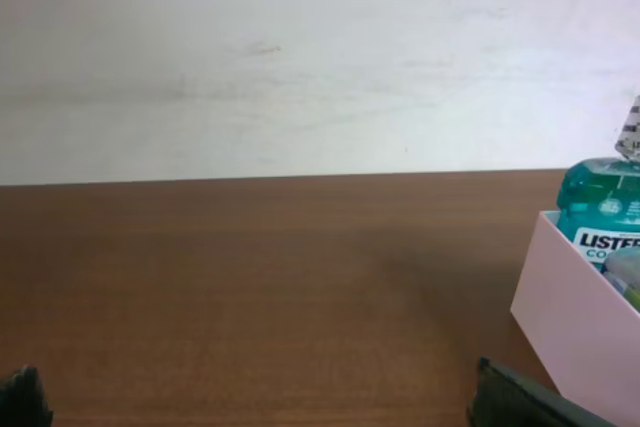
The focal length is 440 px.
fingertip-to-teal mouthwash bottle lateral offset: 22.1 cm right
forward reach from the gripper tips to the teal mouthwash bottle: 17.5 cm
